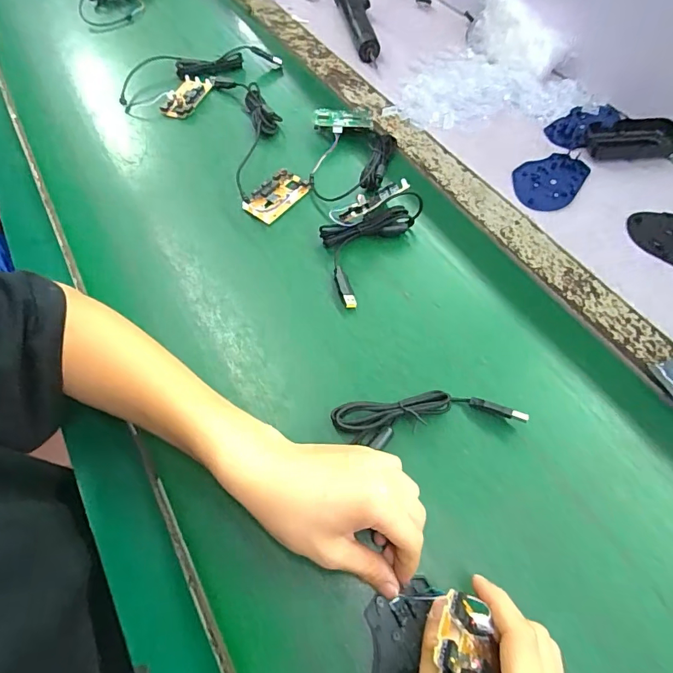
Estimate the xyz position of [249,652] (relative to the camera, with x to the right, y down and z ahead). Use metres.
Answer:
(-0.061, 0.220, 0.300)

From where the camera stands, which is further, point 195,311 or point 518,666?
point 195,311

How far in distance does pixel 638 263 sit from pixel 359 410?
1.168ft

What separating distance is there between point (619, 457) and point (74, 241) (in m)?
0.611

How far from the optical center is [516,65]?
0.622 metres

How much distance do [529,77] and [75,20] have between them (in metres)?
0.804

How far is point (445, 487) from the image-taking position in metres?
0.353

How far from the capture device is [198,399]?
32.1 cm

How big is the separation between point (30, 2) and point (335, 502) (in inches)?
45.56

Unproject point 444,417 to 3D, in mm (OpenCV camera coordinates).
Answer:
(94, 70, 374)

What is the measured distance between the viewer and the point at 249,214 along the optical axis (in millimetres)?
508

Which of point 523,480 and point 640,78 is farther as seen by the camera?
point 640,78

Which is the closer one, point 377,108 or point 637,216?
point 637,216

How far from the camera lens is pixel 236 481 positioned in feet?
0.938

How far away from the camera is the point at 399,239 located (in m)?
0.477

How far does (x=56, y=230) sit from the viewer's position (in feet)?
1.677

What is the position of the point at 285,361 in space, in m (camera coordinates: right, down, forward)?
(-0.049, 0.024, 0.415)

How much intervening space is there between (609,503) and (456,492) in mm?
116

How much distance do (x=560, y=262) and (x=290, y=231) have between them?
0.971 ft

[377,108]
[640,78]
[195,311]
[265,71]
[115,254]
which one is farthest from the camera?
[640,78]

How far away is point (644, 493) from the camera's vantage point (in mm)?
339

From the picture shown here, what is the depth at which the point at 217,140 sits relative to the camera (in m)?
0.584

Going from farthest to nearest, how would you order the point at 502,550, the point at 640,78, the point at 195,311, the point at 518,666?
the point at 640,78
the point at 195,311
the point at 502,550
the point at 518,666
